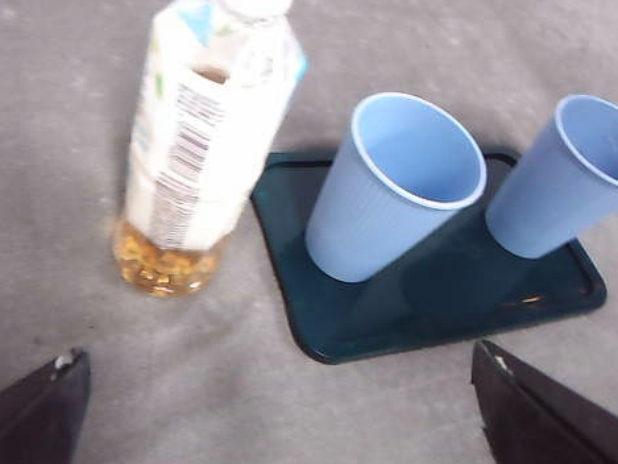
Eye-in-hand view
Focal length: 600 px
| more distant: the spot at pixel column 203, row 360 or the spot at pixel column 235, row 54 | the spot at pixel column 203, row 360 |
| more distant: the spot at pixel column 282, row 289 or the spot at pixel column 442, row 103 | the spot at pixel column 442, row 103 |
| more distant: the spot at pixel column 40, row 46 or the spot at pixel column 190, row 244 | the spot at pixel column 40, row 46 |
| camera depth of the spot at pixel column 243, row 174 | 27.1cm |
